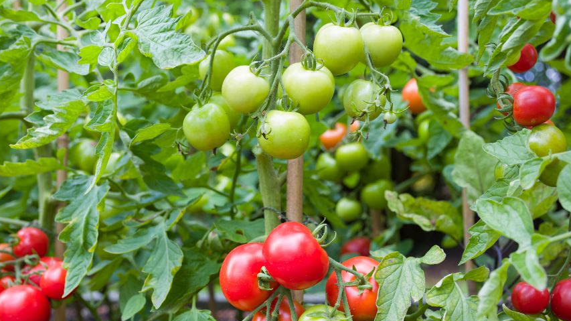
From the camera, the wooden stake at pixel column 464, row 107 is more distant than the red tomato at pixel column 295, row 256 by 13 inches.
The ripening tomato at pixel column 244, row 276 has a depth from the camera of 32 inches.
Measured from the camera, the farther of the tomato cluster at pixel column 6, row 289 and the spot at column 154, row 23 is the tomato cluster at pixel column 6, row 289.
